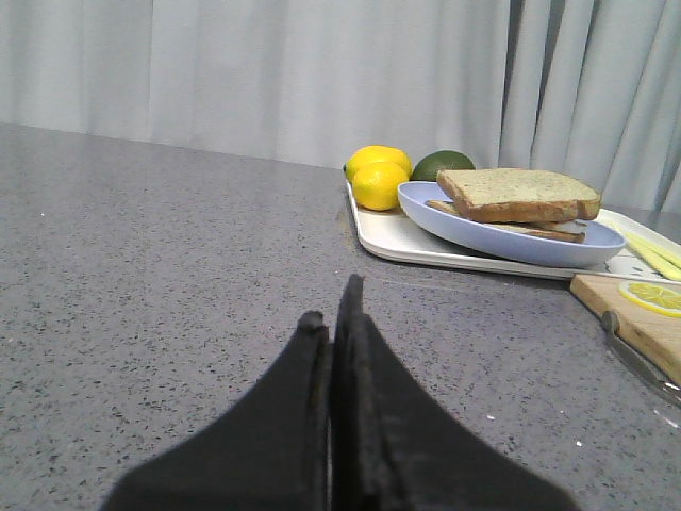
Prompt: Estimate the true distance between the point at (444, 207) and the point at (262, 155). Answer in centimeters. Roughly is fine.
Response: 35cm

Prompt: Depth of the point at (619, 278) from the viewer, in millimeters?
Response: 457mm

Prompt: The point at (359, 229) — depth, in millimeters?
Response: 486mm

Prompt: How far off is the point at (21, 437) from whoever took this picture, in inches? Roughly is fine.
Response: 8in

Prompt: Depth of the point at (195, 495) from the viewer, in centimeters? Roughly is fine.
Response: 5cm

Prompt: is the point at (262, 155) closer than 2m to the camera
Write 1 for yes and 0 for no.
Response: 1

